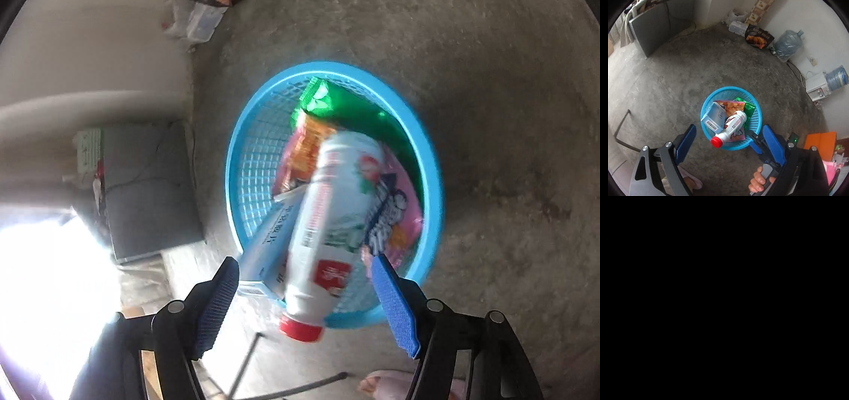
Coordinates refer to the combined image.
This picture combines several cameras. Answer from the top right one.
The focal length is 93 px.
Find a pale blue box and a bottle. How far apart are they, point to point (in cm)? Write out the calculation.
Pale blue box: pixel (714, 118), depth: about 31.5 cm
Bottle: pixel (732, 126), depth: about 33.6 cm
Offset in the image plane: about 7.2 cm
Depth offset = 33.6 - 31.5 = 2.1 cm
Total distance = sqrt(offset in the image plane^2 + depth offset^2) = sqrt(7.2^2 + 2.1^2) = 7.5 cm
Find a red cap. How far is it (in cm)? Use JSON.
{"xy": [716, 141], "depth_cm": 27.6}
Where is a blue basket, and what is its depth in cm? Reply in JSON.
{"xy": [704, 103], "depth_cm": 32.4}
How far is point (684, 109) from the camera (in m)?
0.493
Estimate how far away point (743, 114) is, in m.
0.404
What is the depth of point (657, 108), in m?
0.440
